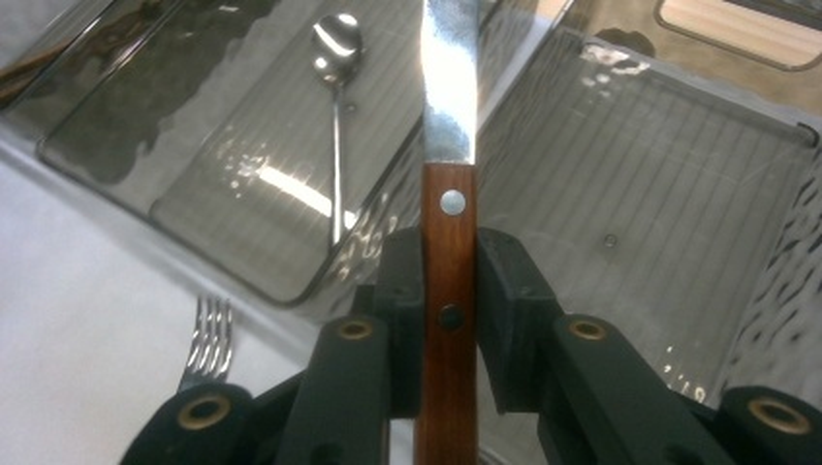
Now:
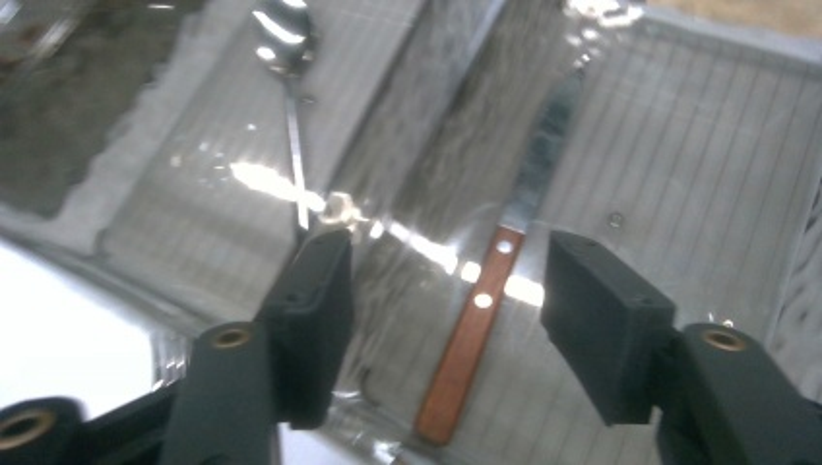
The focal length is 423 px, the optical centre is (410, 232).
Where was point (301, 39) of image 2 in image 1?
[350, 53]
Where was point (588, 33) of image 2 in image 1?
[602, 78]
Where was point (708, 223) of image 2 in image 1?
[688, 252]
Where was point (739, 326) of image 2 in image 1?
[705, 341]
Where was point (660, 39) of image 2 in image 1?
[663, 90]
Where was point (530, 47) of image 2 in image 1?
[551, 84]
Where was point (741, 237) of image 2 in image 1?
[715, 267]
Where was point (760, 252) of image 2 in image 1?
[729, 281]
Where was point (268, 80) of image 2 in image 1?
[317, 85]
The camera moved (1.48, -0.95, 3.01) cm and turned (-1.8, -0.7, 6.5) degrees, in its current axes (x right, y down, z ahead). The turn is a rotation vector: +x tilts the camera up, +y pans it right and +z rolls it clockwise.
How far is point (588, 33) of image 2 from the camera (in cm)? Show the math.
Same point in image 1: (602, 78)
Lens distortion: small
With the camera's turn undone = (602, 78) rotated by (1.8, 0.7, -6.5) degrees = (591, 40)
Parallax in y = 40 − 33 = 7 px, too small to triangulate
Depth ≈ 24.1 cm
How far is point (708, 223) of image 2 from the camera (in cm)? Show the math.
Same point in image 1: (688, 252)
Lens distortion: small
With the camera's turn undone = (688, 252) rotated by (1.8, 0.7, -6.5) degrees = (695, 207)
Parallax in y = 207 − 223 = -16 px
Pixels from centre = 207 − 232 = -25 px
Depth = (focal length × move down − pixels from centre × move ahead) / parallax = (423 × (-0.95) − (-25) × 3.01) / (-16) = (-401.85 − (-75.25)) / (-16) = -326.6 / (-16) = 20.4 cm
